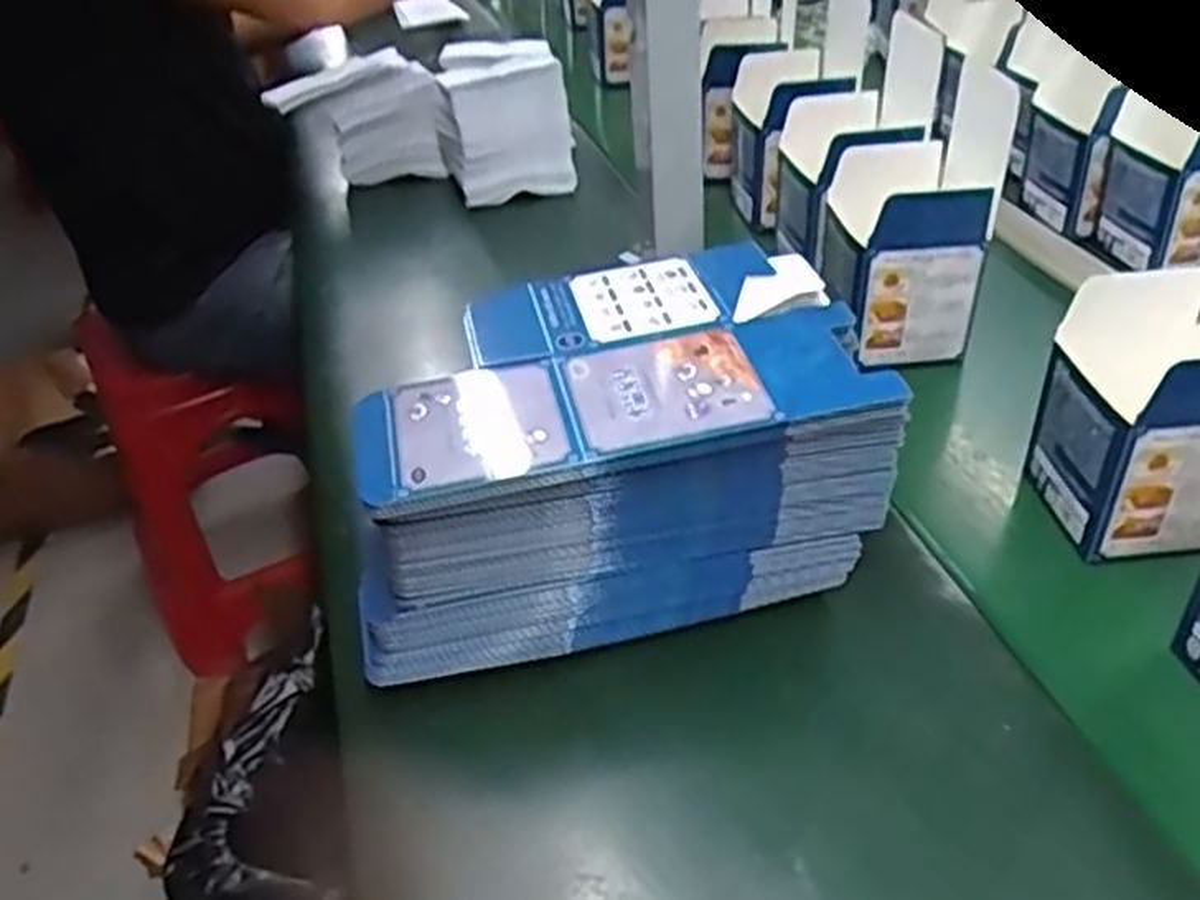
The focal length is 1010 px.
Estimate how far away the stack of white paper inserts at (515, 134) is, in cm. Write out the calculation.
Opposite edges: (500, 43), (500, 205)
Real size ≈ 15.2 cm
Apparent size = 205 - 43 = 162 px
Depth = focal length * real size / apparent size = 1010 * 15.2 / 162 = 94.8 cm
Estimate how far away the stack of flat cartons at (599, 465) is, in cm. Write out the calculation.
Opposite edges: (360, 503), (912, 398)
Real size ≈ 29.2 cm
Apparent size = sqrt((912 - 360)^2 + (503 - 398)^2) = 562 px
Depth = focal length * real size / apparent size = 1010 * 29.2 / 562 = 52.5 cm
